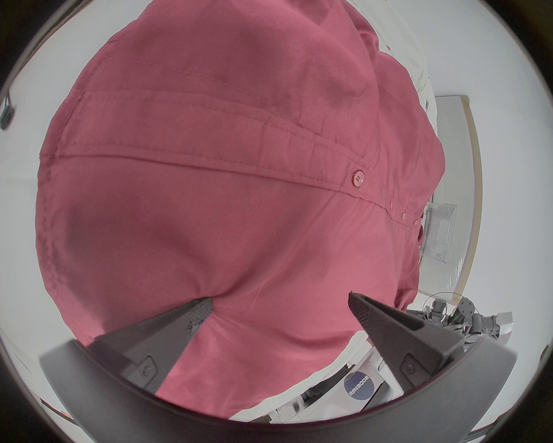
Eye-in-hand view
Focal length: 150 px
1. I need to know which is nearer the camera, the point at (190,236) or the point at (289,230). Use a full sentence.
Comparing how far the point at (190,236) and the point at (289,230) are from the camera, the nearer is the point at (190,236).
2. hey which is further back, the point at (264,146) or the point at (340,166)
Use a full sentence.
In this photo, of the point at (264,146) and the point at (340,166), the more distant one is the point at (340,166).
3. Camera distance of the point at (274,123)? Roughly is fine. Use a full sentence.
Seen from the camera, the point at (274,123) lies at a depth of 65 mm.
